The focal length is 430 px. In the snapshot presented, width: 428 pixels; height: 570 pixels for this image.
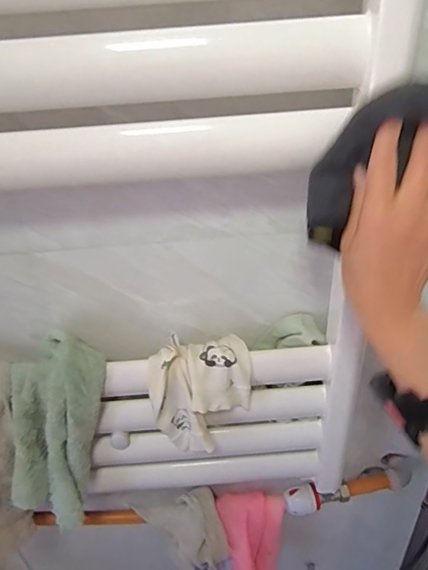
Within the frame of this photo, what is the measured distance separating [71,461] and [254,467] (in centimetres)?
25.8

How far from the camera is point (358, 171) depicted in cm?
35.2

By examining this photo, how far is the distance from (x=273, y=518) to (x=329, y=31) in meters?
0.675

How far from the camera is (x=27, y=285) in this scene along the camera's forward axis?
49.2 cm

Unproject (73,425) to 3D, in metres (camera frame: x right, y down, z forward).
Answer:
(-0.159, 0.159, 0.488)

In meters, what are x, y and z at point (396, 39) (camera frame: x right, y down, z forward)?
(0.133, -0.180, 0.315)

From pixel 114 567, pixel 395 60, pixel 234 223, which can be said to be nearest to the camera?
pixel 395 60

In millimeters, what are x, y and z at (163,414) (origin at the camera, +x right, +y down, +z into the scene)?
(-60, 153, 511)

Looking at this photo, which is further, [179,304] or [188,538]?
[188,538]

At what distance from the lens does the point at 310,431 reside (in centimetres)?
57.6

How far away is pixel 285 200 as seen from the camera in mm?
453

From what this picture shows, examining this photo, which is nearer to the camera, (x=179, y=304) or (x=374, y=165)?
(x=374, y=165)

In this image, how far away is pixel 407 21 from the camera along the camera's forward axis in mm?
310

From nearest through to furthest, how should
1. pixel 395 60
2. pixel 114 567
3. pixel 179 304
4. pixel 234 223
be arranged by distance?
pixel 395 60 < pixel 234 223 < pixel 179 304 < pixel 114 567

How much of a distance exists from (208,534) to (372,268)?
500mm

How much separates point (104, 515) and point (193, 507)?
0.138 metres

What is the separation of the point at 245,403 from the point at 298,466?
191mm

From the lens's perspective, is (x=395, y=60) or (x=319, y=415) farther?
(x=319, y=415)

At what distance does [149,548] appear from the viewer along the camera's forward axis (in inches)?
39.78

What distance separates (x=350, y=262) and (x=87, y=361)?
300 millimetres

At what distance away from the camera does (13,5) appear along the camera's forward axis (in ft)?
1.082

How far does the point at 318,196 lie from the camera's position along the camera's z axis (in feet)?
1.160

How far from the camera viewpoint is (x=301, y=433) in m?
0.578
